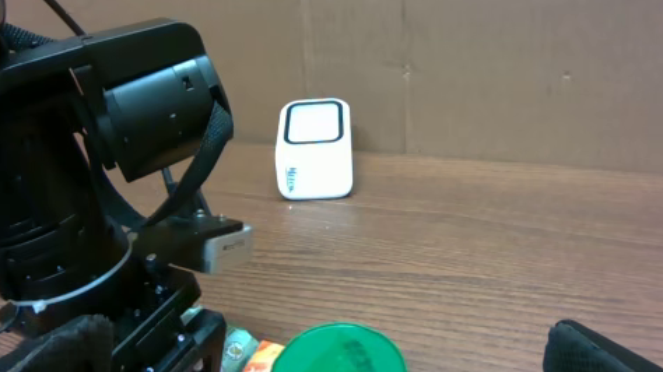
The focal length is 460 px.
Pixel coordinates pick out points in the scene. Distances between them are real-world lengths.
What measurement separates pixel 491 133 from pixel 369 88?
0.174 m

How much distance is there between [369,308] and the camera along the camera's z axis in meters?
0.372

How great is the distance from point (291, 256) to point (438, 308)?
0.492ft

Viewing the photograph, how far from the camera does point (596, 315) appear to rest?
0.345 meters

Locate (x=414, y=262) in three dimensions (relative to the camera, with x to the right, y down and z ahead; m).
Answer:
(0.077, 0.070, 0.420)

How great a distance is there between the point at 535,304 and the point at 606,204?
19.7cm

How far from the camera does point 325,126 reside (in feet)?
1.813

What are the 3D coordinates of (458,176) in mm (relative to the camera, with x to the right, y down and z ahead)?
(159, -12, 570)

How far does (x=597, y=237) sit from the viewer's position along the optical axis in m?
0.435

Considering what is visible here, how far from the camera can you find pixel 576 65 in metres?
0.520

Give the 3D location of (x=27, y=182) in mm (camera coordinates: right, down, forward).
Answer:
(-130, -2, 192)

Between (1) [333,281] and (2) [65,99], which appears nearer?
(2) [65,99]

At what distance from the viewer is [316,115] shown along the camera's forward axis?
0.570 meters

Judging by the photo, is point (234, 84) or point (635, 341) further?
point (234, 84)

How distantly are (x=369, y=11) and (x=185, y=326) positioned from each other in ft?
1.541

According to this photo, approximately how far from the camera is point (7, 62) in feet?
0.574

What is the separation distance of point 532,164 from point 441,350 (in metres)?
0.349

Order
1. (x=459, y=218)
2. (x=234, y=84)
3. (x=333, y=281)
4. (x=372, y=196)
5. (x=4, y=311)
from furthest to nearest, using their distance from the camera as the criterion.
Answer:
1. (x=234, y=84)
2. (x=372, y=196)
3. (x=459, y=218)
4. (x=333, y=281)
5. (x=4, y=311)

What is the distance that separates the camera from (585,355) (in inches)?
3.20

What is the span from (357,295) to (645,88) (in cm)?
40.6

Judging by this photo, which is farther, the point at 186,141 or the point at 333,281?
the point at 333,281

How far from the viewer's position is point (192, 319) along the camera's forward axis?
0.250 meters

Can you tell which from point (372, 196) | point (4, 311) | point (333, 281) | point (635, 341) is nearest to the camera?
point (4, 311)
